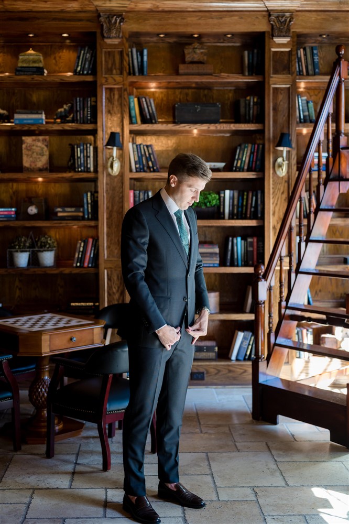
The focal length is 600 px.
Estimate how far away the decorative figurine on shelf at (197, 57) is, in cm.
541.4
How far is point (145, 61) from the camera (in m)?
5.398
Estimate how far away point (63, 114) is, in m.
5.457
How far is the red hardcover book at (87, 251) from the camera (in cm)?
548.4
